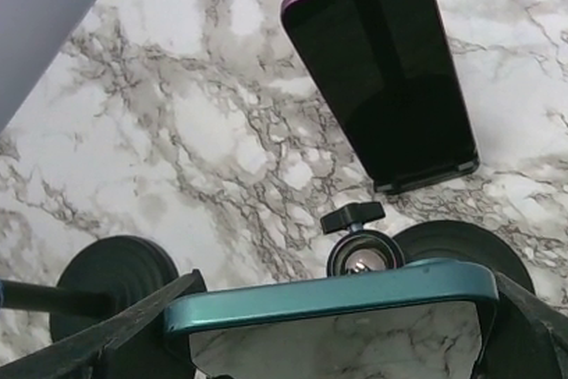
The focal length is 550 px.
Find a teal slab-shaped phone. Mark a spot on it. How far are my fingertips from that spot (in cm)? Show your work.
Where the fingertips would meet: pixel (341, 287), depth ≈ 14.9 cm
Teal slab-shaped phone: pixel (368, 350), depth ≈ 13.5 cm
Ahead = object depth - fingertip depth = 13.5 - 14.9 = -1.4 cm
Right of the fingertips ≈ 0.7 cm
Down from the fingertips ≈ 1.4 cm
Total distance = sqrt(ahead^2 + right^2 + down^2) = sqrt((-1.4)^2 + 0.7^2 + 1.4^2) = 2.1 cm
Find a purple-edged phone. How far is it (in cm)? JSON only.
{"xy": [365, 29], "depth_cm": 26.1}
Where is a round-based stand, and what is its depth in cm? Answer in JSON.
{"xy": [127, 268], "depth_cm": 41.2}
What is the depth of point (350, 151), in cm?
39.6
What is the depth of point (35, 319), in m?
0.445
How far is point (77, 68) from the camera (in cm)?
50.3
